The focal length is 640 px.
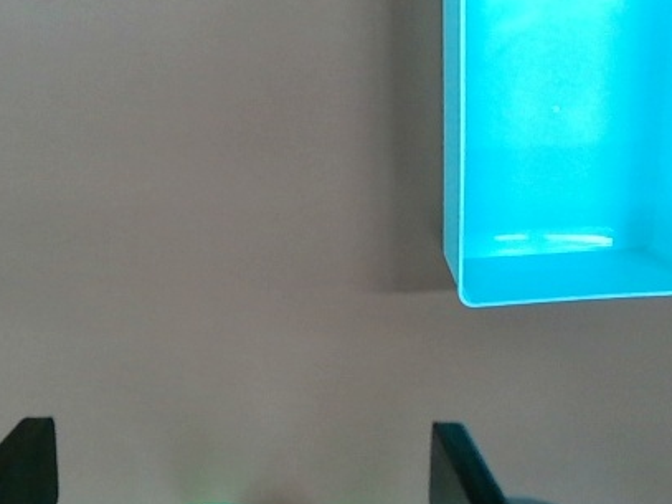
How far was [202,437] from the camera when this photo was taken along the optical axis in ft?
2.420

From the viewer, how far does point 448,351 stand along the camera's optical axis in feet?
2.369

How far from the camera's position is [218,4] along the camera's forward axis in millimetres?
588

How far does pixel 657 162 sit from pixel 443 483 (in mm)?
620

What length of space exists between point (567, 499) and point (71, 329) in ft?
1.990

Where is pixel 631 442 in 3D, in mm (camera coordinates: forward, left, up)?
(775, -339, -217)

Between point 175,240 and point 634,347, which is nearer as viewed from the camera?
point 175,240

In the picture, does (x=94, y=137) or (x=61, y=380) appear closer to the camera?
(x=94, y=137)

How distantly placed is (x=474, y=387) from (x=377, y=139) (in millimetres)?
302

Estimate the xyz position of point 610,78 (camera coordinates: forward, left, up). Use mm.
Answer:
(636, -270, 172)

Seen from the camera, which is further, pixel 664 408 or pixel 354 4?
pixel 664 408

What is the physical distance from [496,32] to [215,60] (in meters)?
0.274

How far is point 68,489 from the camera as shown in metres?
0.749

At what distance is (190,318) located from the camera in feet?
2.263

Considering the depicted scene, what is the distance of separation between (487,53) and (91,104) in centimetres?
39.4

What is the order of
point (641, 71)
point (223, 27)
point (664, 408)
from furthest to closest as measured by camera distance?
point (664, 408)
point (641, 71)
point (223, 27)

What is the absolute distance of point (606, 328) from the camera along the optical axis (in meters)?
0.726

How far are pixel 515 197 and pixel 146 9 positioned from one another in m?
0.415

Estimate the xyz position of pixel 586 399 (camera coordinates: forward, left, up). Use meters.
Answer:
(0.753, -0.282, -0.164)

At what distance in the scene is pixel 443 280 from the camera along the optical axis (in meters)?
0.695

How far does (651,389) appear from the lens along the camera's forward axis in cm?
75.5

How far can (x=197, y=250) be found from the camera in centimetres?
66.5

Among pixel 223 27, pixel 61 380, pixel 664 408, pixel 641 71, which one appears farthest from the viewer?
pixel 664 408
